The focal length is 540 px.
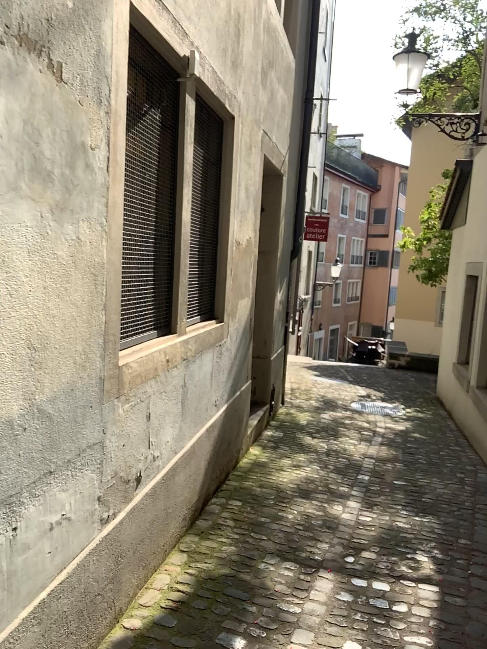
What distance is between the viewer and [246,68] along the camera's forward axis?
360cm

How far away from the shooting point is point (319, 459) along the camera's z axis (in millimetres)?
4598

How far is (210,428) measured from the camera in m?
3.39

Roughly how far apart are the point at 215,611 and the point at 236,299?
7.04 ft

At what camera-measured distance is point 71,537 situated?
1.76 metres

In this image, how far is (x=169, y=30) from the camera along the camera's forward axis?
2.24 m

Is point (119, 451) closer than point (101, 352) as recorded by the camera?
No

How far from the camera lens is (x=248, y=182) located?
155 inches

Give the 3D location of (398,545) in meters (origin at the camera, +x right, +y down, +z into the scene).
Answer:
(0.86, 1.25, 3.04)

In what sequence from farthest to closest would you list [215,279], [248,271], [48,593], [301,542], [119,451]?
[248,271], [215,279], [301,542], [119,451], [48,593]

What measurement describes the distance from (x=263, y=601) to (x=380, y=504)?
59.3 inches

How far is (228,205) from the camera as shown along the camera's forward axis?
3488mm

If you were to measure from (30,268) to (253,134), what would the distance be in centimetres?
290

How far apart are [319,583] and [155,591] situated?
2.56 feet

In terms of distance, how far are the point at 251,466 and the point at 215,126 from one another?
2513 mm

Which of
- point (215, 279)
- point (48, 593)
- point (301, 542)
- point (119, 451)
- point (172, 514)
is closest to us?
point (48, 593)

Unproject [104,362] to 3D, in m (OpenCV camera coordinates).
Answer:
(-0.49, 0.14, 1.90)

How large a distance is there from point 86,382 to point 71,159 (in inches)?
27.7

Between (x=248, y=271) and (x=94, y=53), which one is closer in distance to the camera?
(x=94, y=53)

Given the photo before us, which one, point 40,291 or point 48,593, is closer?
point 40,291

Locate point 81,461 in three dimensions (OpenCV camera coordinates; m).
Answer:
(-0.54, 0.46, 1.78)

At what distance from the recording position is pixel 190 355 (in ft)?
9.46

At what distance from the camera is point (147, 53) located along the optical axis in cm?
219
